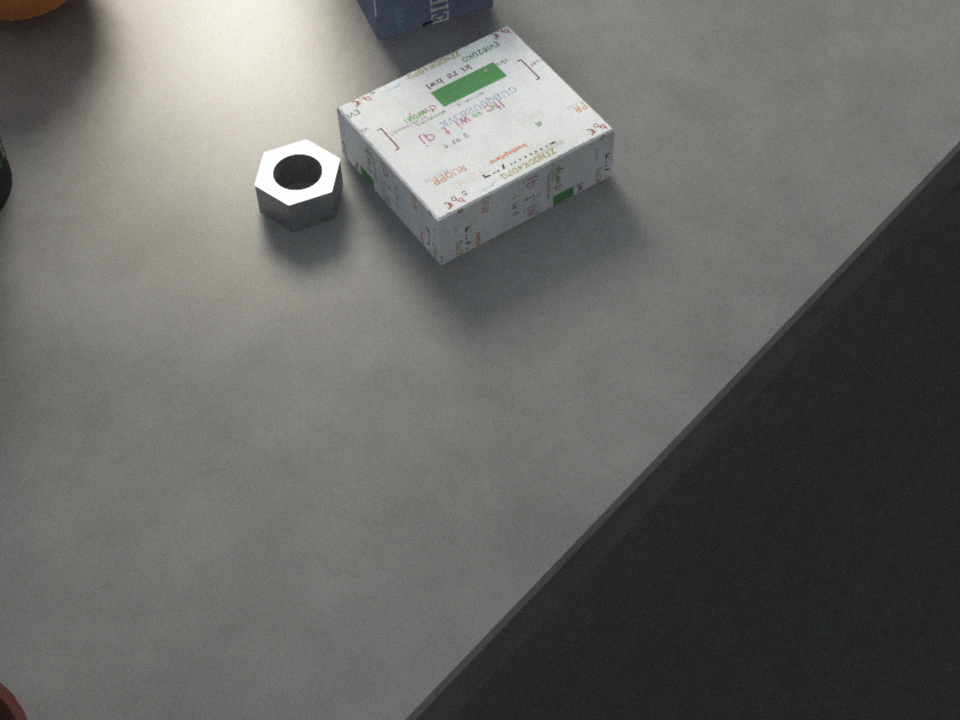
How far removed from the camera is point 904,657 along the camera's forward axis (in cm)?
152.9

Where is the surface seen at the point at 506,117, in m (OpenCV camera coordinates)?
(0.011, -0.100, 0.758)

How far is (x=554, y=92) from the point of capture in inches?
30.15

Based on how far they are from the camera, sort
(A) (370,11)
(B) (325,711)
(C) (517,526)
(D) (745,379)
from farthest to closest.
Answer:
(A) (370,11)
(D) (745,379)
(C) (517,526)
(B) (325,711)

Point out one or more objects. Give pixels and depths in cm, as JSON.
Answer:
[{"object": "box", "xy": [475, 143], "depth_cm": 74.9}]

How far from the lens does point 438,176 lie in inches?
29.08

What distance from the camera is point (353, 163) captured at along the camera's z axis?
0.780 meters

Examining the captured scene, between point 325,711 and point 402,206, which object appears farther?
point 402,206

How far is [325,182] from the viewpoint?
2.473ft

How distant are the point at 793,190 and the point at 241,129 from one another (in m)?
0.238

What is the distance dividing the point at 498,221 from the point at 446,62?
0.079 m

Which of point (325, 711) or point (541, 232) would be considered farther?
point (541, 232)

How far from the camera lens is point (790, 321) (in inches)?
28.58

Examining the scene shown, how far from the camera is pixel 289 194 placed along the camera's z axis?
0.750m

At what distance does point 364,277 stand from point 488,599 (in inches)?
6.22

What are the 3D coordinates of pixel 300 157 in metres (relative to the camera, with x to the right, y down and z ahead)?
(-0.075, -0.084, 0.766)

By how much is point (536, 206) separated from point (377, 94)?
8.2cm

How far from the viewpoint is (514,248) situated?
2.467 ft
